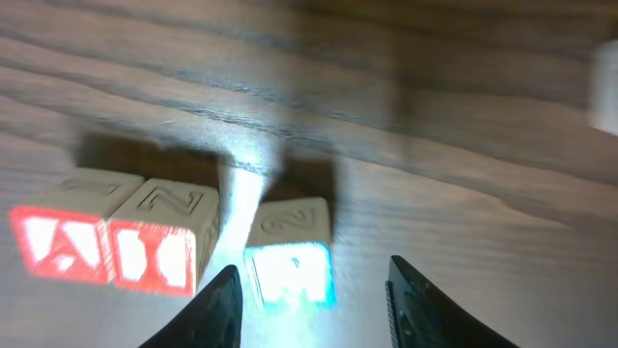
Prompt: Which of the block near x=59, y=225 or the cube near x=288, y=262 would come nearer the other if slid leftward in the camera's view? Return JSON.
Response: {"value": "the cube"}

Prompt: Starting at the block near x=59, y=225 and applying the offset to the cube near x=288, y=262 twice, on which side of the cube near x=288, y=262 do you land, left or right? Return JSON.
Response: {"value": "right"}

